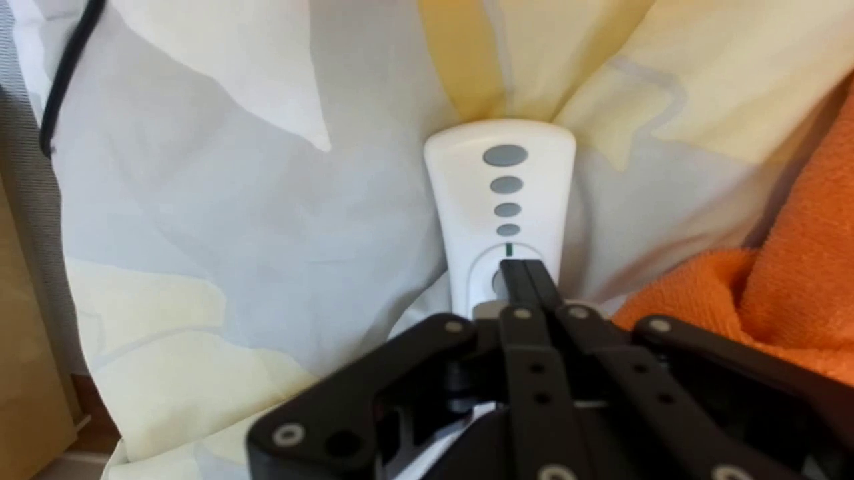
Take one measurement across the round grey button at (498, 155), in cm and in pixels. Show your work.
Physical span ≈ 1.6 cm
Edge pixels: (483, 155), (527, 155)
Span in pixels = 527 - 483 = 44 px
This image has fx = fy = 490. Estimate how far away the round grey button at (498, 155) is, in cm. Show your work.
Distance = focal length * physical span / span in pixels = 490 * 1.6 / 44 = 17.8 cm
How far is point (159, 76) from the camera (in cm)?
20.2
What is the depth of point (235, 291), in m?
0.240
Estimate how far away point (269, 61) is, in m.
0.196
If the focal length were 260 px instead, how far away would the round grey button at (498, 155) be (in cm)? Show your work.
Distance = focal length * physical span / span in pixels = 260 * 1.6 / 44 = 9.5 cm
